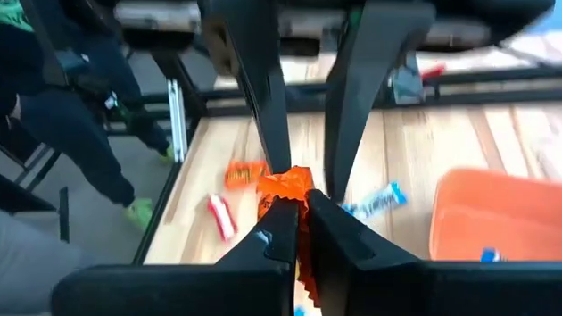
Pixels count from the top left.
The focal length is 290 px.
If I'm looking through this camera, how far away is the spot at (351, 130) (centimeters)? 11.2
If I'm looking through this camera, how far away is the orange-wrapped candy at (286, 181) (centimeters)? 10.2
If I'm looking through this camera, how far away is the spot at (418, 198) (centimeters)? 42.2
If I'm looking through this camera, how far away is the spot at (194, 128) (centimeters)? 61.7
If I'm looking through this camera, how far away is the spot at (450, 38) (centimeters)? 13.6
If I'm looking through this camera, how far away is the spot at (475, 46) (centimeters)? 14.0
How far do you reckon the spot at (119, 122) is from the orange-wrapped candy at (286, 181) (centimeters)? 71.1
